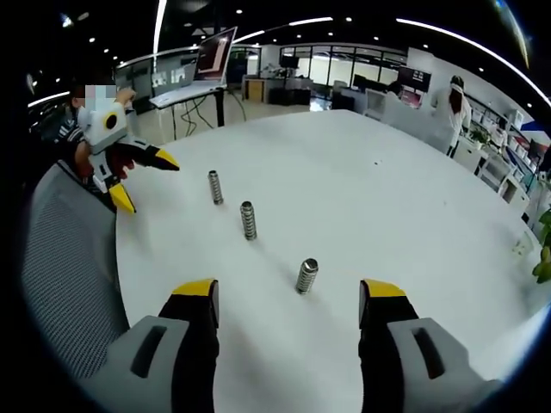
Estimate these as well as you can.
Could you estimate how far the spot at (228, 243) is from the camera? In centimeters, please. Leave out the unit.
23.1
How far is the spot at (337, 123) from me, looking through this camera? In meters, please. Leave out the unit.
0.727
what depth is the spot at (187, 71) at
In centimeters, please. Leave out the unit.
337.2
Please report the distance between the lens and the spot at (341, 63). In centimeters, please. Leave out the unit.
369.6
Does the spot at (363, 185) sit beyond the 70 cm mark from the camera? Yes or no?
no
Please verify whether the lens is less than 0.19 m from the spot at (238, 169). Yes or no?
no
